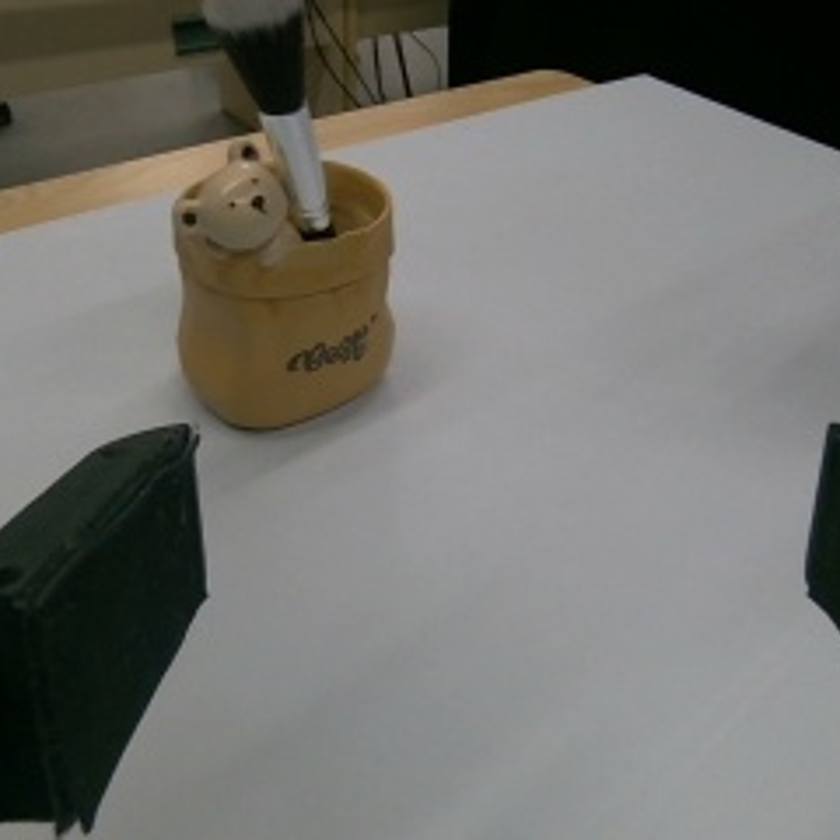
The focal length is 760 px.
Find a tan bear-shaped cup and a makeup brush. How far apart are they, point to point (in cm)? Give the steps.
Tan bear-shaped cup: pixel (285, 337), depth ≈ 26.5 cm
Makeup brush: pixel (260, 40), depth ≈ 19.2 cm
Gap in the image plane ≈ 6.8 cm
Depth gap = 26.5 - 19.2 = 7.3 cm
Straight-line distance = √(gap in the image plane² + depth gap²) = √(6.8² + 7.3²) = 10.0 cm
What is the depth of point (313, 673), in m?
0.22
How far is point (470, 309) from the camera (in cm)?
36.6
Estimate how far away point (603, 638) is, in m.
0.23
